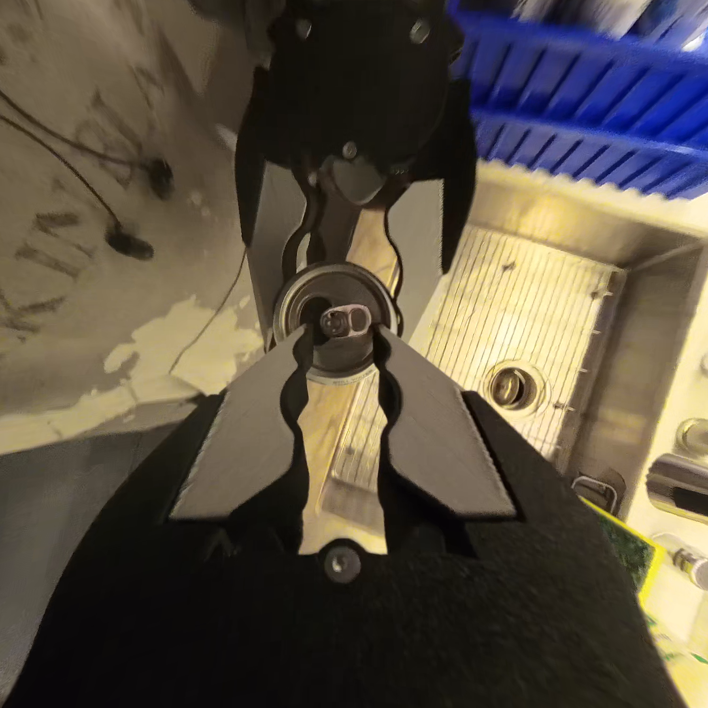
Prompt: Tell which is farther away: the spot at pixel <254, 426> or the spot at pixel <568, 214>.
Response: The spot at pixel <568, 214>.

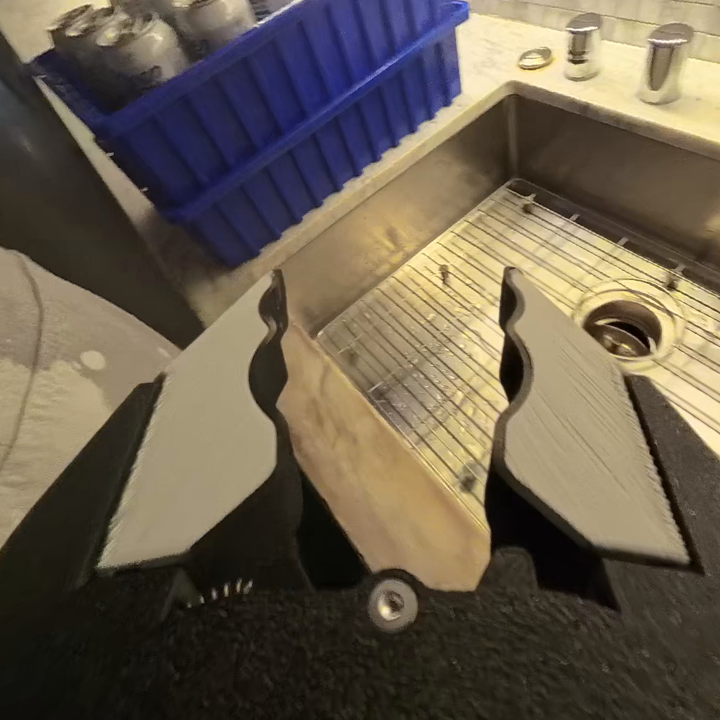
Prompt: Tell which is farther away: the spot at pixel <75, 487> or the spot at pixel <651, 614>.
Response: The spot at pixel <75, 487>.

